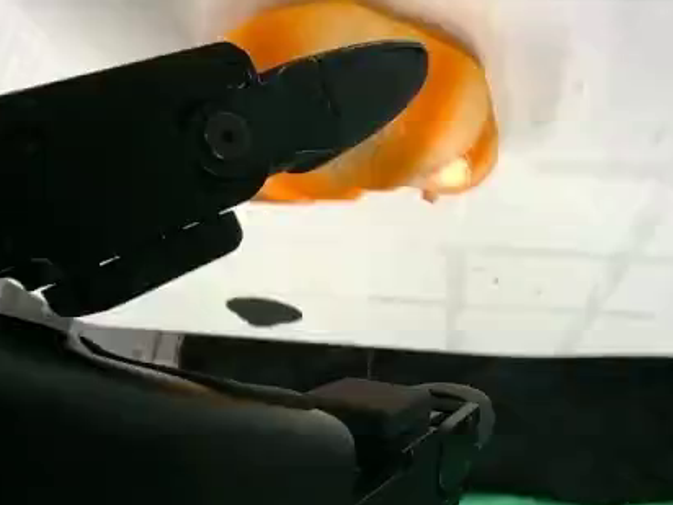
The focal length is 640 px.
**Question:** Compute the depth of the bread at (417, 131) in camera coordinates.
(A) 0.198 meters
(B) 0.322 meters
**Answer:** A

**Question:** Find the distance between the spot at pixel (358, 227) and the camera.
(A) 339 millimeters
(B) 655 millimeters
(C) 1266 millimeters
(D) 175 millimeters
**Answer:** A

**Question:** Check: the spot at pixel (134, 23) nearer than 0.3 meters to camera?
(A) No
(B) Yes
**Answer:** B

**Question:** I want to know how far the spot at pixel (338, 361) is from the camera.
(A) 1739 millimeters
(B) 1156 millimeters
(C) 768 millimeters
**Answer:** C

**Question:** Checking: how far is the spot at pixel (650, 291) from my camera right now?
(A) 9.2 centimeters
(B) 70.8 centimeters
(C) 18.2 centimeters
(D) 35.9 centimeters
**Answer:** D

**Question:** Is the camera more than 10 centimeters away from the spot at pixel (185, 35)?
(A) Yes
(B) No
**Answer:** A

